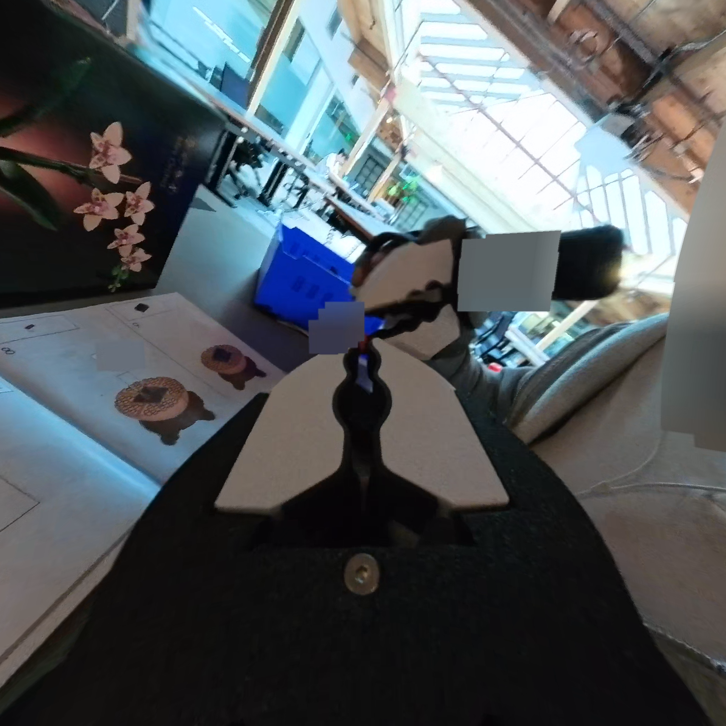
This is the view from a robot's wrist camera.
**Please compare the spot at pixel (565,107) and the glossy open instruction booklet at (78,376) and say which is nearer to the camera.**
glossy open instruction booklet at (78,376)

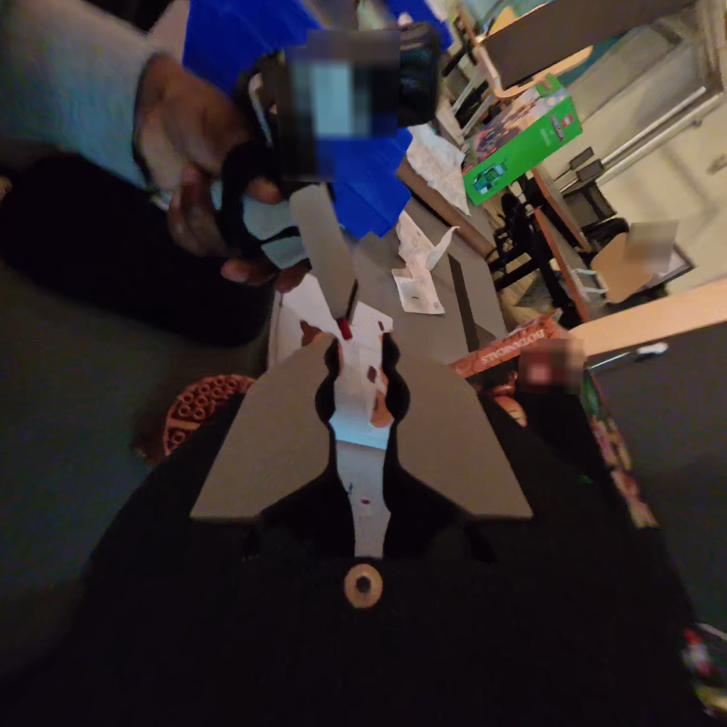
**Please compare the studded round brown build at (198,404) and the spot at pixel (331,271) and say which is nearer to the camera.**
spot at pixel (331,271)

